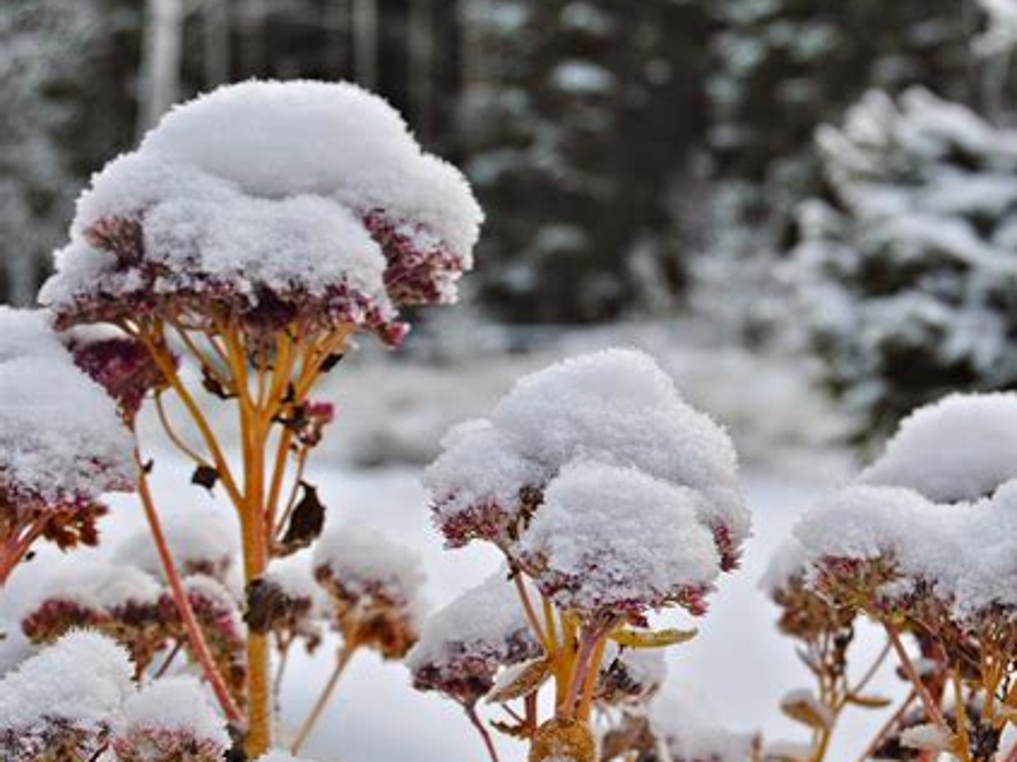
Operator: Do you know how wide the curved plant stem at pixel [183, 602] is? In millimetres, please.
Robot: 4mm.
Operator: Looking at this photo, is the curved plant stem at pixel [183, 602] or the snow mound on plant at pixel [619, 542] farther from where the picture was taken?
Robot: The curved plant stem.
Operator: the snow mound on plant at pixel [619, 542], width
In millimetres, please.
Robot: 52mm.
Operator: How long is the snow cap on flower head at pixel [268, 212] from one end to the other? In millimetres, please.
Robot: 129mm.
